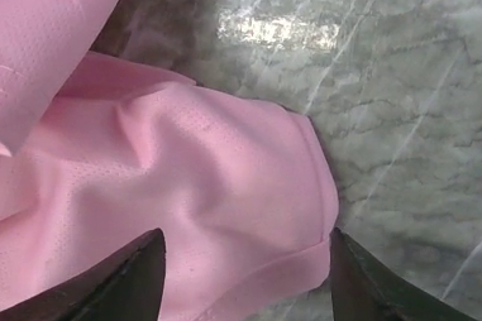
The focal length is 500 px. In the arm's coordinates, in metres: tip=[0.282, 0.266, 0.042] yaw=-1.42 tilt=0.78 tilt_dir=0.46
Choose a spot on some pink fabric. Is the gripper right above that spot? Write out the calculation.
Pink fabric: at (4, 191)
Spot straight below the gripper: (260, 233)
Gap right in the image ≈ -0.073 m
Gap up in the image ≈ 0.015 m
Image right, in the arm's axes = (cos(yaw), sin(yaw)) = (cos(-1.42), sin(-1.42)) = (0.150, -0.989)
Image up, in the arm's axes = (-sin(yaw), cos(yaw)) = (0.989, 0.150)
Move = gap right × image right + gap up × image up = -0.073 × (0.150, -0.989) + 0.015 × (0.989, 0.150) = (0.004, 0.074) m
Target = tip + move = (0.282, 0.266) + (0.004, 0.074) = (0.286, 0.340) m
Distance to move = √(0.004² + 0.074²) = 0.074 m
Lined up (within 0.02 m)? 0.074 ≥ 0.02, so no
